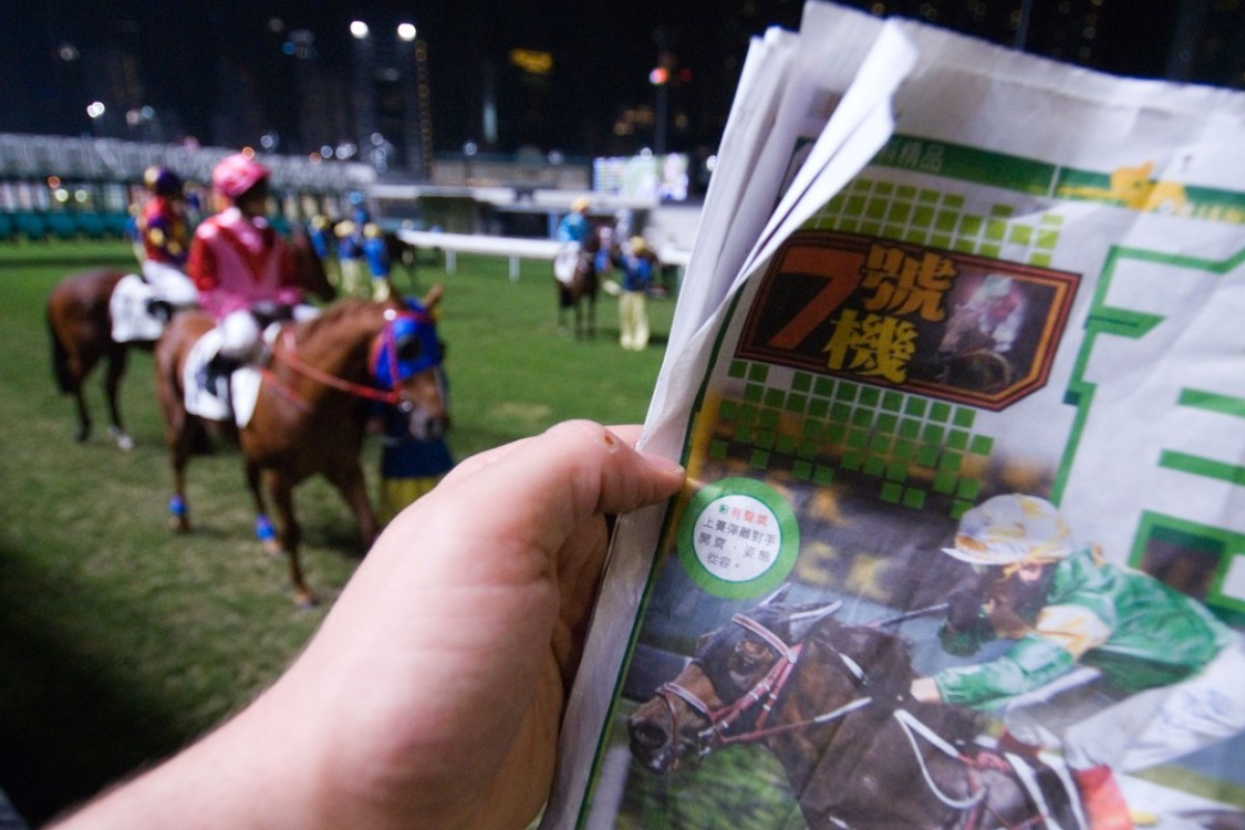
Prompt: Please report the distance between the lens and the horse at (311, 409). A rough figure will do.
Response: Depth: 454 cm.

